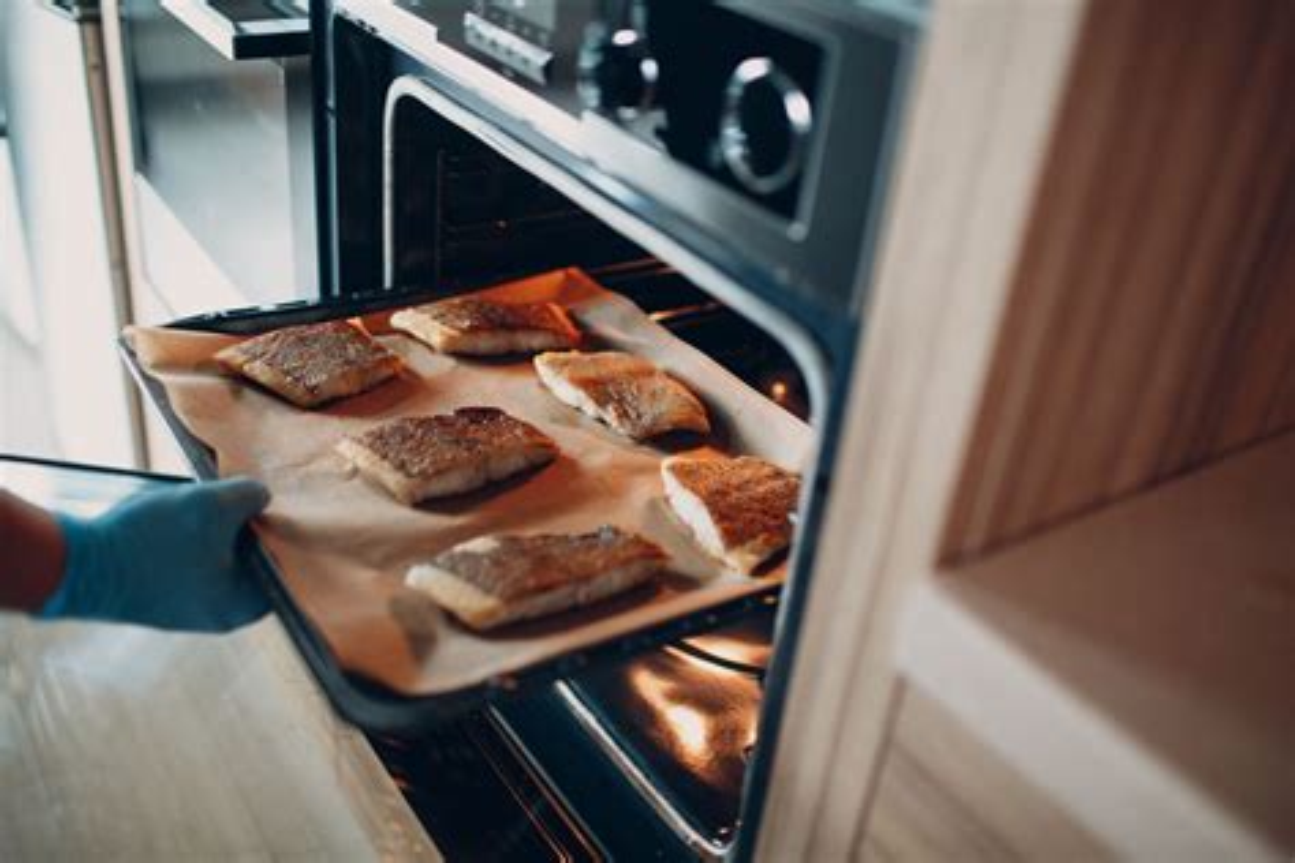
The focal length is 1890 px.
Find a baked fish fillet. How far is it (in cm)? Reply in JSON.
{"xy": [534, 574], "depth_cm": 99.5}
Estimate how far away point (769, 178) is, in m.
0.86
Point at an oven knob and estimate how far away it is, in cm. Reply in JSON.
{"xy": [763, 126], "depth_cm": 86.2}
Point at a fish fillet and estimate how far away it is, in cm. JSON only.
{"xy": [446, 451], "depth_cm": 111.7}
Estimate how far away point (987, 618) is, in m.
0.80
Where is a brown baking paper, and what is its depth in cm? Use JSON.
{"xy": [386, 533], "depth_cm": 107.7}
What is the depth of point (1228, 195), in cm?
83.5
